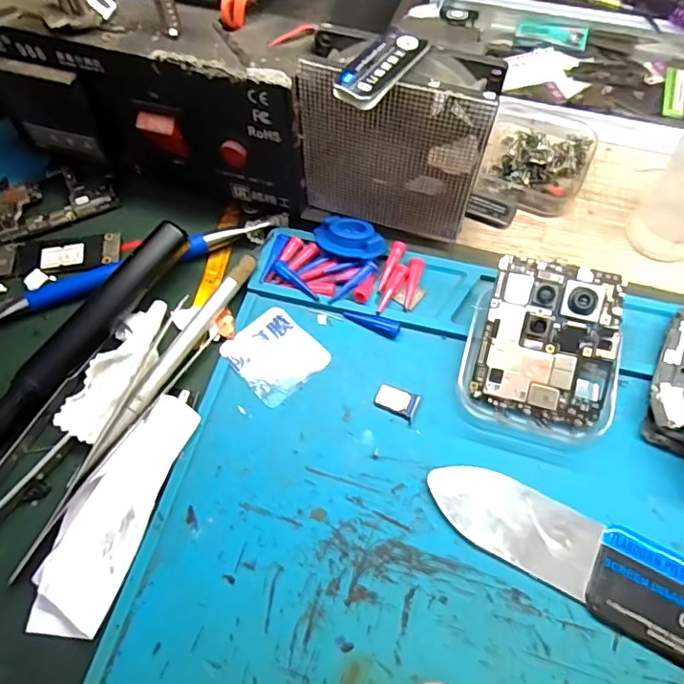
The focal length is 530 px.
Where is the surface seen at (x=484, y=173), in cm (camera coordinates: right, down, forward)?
(8.0, -9.5, 29.9)

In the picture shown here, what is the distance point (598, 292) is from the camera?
22.5 cm

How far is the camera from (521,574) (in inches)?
7.89

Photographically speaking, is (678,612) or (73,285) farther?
(73,285)

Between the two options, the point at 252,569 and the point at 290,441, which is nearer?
the point at 252,569

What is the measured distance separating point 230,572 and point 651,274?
0.240 metres

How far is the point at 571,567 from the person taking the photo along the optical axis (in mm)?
200

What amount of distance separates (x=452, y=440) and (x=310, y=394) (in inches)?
2.54

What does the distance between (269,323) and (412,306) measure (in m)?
0.068

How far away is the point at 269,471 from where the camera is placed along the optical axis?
22.2 cm

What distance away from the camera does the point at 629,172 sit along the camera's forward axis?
0.985ft

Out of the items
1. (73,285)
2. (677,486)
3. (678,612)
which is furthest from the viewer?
(73,285)

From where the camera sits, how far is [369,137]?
0.228 metres

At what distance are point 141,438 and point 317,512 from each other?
0.265ft

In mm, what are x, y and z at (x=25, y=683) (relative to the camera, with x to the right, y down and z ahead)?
(-113, 122, 189)

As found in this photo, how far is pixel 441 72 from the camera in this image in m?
0.209

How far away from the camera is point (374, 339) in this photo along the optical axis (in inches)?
9.79

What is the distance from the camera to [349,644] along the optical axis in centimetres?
19.2

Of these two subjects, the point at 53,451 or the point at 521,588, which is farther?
the point at 53,451

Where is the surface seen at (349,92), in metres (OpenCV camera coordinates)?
(0.003, -0.090, 0.192)

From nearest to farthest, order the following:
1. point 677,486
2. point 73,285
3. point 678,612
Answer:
1. point 678,612
2. point 677,486
3. point 73,285

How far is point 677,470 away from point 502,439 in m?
0.071

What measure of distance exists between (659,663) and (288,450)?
0.155 m
